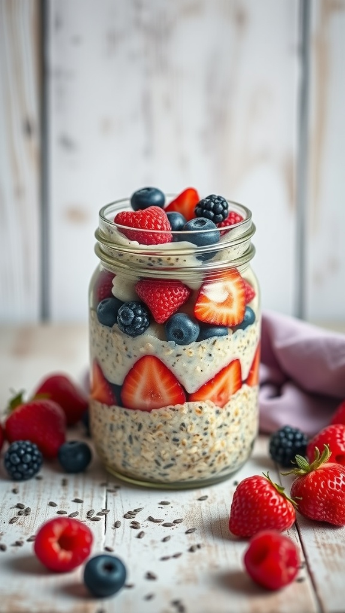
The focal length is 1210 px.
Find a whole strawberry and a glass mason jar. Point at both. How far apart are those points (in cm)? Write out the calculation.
Whole strawberry: pixel (260, 507), depth ≈ 50.6 cm
Glass mason jar: pixel (177, 353), depth ≈ 52.5 cm
Offset in the image plane ≈ 7.2 cm
Depth offset = 52.5 - 50.6 = 1.9 cm
Distance = √(offset in the image plane² + depth offset²) = √(7.2² + 1.9²) = 7.4 cm
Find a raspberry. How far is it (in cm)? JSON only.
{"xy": [272, 560], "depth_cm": 47.3}
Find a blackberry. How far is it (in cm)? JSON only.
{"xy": [287, 445], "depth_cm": 57.5}
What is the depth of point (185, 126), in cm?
71.1
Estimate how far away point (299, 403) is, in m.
0.62
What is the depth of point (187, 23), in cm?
68.3
